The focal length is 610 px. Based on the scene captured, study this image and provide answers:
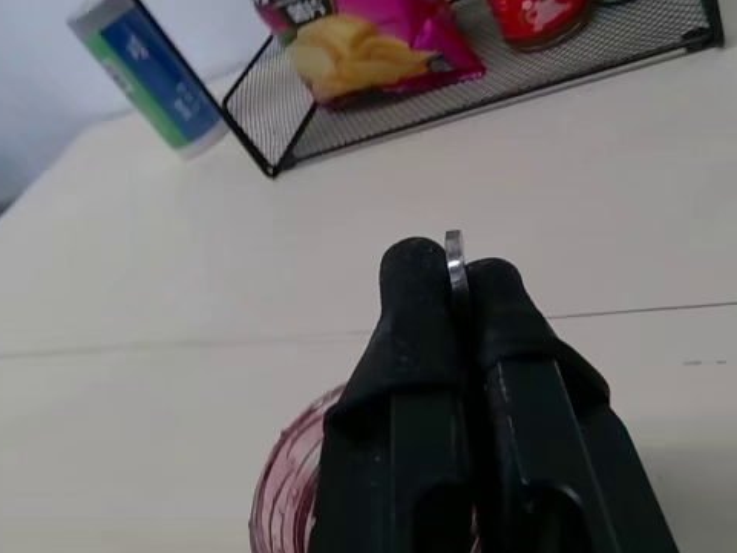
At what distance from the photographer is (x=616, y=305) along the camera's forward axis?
0.223 m

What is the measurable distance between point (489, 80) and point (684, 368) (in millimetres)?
243

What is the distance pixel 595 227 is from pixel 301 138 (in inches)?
10.59

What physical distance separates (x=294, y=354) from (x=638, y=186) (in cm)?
17.6

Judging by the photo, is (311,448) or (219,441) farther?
(219,441)

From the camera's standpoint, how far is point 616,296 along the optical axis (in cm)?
22.5

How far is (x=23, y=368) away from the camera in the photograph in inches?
17.05

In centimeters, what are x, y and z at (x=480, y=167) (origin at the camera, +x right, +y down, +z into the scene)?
(6.1, -5.9, 32.4)

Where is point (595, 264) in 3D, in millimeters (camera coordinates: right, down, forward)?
(92, -5, 241)

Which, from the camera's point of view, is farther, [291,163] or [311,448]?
[291,163]

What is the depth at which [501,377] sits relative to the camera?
2.64 inches

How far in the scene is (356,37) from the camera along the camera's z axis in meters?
0.368

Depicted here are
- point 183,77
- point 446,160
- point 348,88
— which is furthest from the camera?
point 183,77

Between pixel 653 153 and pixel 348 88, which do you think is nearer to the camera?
pixel 653 153

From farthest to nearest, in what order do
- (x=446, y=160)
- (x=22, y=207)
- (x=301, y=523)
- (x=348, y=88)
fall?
(x=22, y=207) → (x=348, y=88) → (x=446, y=160) → (x=301, y=523)

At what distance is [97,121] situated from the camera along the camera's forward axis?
0.822 meters

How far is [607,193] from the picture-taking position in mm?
264

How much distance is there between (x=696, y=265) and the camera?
21.7 cm

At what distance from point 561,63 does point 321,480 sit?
340mm

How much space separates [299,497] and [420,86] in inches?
12.60

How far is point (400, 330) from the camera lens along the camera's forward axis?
7.6cm

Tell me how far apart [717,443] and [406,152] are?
0.812ft

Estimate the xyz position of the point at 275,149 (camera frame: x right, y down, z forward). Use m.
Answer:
(-0.074, -0.101, 0.475)
